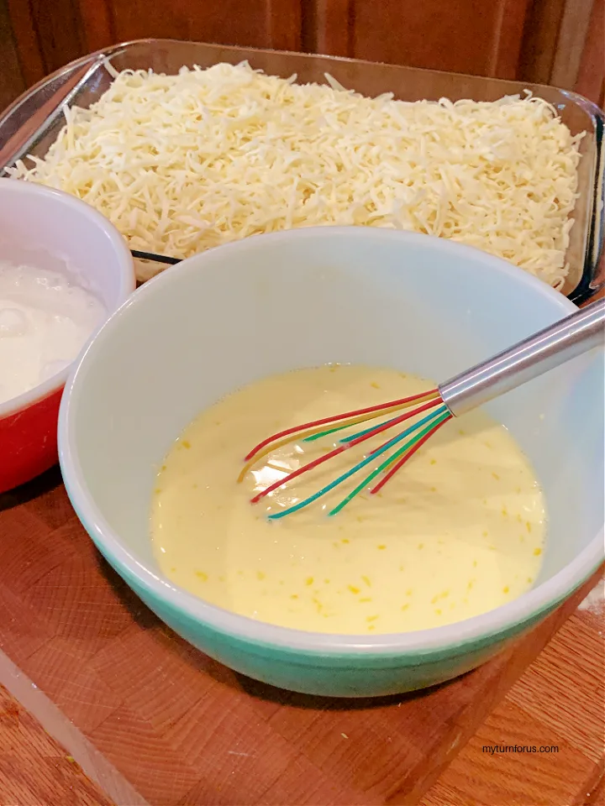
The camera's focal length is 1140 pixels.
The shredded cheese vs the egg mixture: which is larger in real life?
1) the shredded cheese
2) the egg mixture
1
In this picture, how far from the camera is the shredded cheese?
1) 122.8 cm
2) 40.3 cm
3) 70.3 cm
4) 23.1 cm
3
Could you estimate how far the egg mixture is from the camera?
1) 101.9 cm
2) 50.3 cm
2
